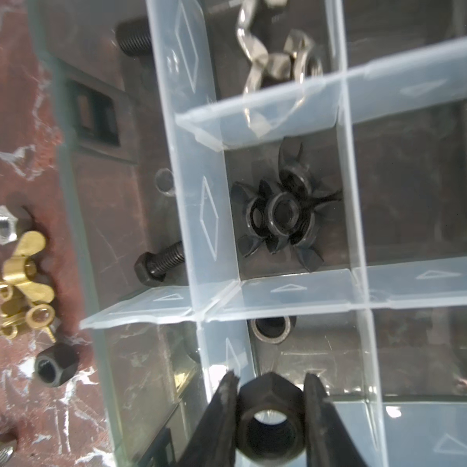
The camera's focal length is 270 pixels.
Which side of the black nut at (57, 362) do I put my fingers on to slide it closer to the gripper, right or left, in the camera view?
Left
To slide the black nut at (57, 362) toward the centre of the photo, which side of it should you push on, left or right?
Left
